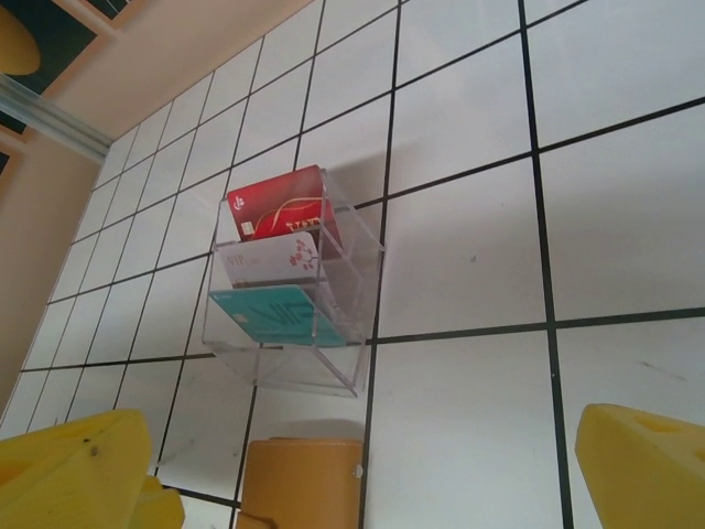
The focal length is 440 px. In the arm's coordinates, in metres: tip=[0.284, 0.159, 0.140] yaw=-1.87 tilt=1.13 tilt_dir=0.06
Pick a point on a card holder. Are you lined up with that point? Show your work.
Card holder: pixel (300, 479)
Spot straight below the gripper: (544, 476)
Error right in the image ~ -0.121 m
Error up in the image ~ 0.006 m
Image right, in the arm's axes = (cos(yaw), sin(yaw)) = (cos(-1.87), sin(-1.87)) = (-0.295, -0.956)
Image up, in the arm's axes = (-sin(yaw), cos(yaw)) = (0.956, -0.295)
Move = error right * image right + error up * image up = -0.121 * (-0.295, -0.956) + 0.006 * (0.956, -0.295) = (0.041, 0.114) m
Target = tip + move = (0.284, 0.159) + (0.041, 0.114) = (0.325, 0.273) m
Length of the move = sqrt(0.041**2 + 0.114**2) = 0.121 m
Lined up (within 0.02 m)? 0.121 >= 0.02, so no
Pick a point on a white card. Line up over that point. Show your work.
White card: pixel (270, 261)
Spot straight below the gripper: (544, 476)
Error right in the image ~ -0.120 m
Error up in the image ~ 0.125 m
Image right, in the arm's axes = (cos(yaw), sin(yaw)) = (cos(-1.87), sin(-1.87)) = (-0.295, -0.956)
Image up, in the arm's axes = (-sin(yaw), cos(yaw)) = (0.956, -0.295)
Move = error right * image right + error up * image up = -0.120 * (-0.295, -0.956) + 0.125 * (0.956, -0.295) = (0.155, 0.078) m
Target = tip + move = (0.284, 0.159) + (0.155, 0.078) = (0.439, 0.237) m
Length of the move = sqrt(0.155**2 + 0.078**2) = 0.174 m
Lined up already (within 0.02 m)? 0.174 >= 0.02, so no
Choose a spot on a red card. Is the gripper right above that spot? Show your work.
Red card: pixel (281, 205)
Spot straight below the gripper: (544, 476)
Error right in the image ~ -0.104 m
Error up in the image ~ 0.155 m
Image right, in the arm's axes = (cos(yaw), sin(yaw)) = (cos(-1.87), sin(-1.87)) = (-0.295, -0.956)
Image up, in the arm's axes = (-sin(yaw), cos(yaw)) = (0.956, -0.295)
Move = error right * image right + error up * image up = -0.104 * (-0.295, -0.956) + 0.155 * (0.956, -0.295) = (0.179, 0.054) m
Target = tip + move = (0.284, 0.159) + (0.179, 0.054) = (0.463, 0.213) m
Length of the move = sqrt(0.179**2 + 0.054**2) = 0.187 m
Lined up (within 0.02 m)? 0.187 >= 0.02, so no
